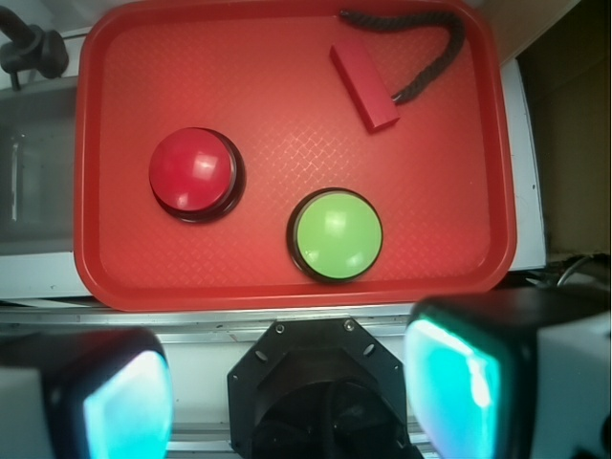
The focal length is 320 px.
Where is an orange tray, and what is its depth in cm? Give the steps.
Pixel: (287, 286)
Endpoints: (76, 155), (509, 155)
Span in pixels = 509 - 76 = 433 px
Physical span: about 41.0 cm
Distance = focal length * physical span / span in pixels = 320 * 41.0 / 433 = 30.3 cm
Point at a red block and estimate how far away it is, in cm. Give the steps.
Pixel: (363, 86)
Endpoints: (348, 91), (380, 75)
Span in pixels = sqrt((380 - 348)^2 + (91 - 75)^2) = 36 px
Physical span: about 3.3 cm
Distance = focal length * physical span / span in pixels = 320 * 3.3 / 36 = 29.3 cm
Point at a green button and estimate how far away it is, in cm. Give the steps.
Pixel: (338, 233)
Endpoints: (287, 235), (382, 235)
Span in pixels = 382 - 287 = 95 px
Physical span: about 8.1 cm
Distance = focal length * physical span / span in pixels = 320 * 8.1 / 95 = 27.3 cm
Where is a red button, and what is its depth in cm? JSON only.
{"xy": [193, 171], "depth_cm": 26.3}
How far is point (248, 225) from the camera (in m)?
0.297
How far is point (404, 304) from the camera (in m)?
0.281
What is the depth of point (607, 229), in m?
0.250
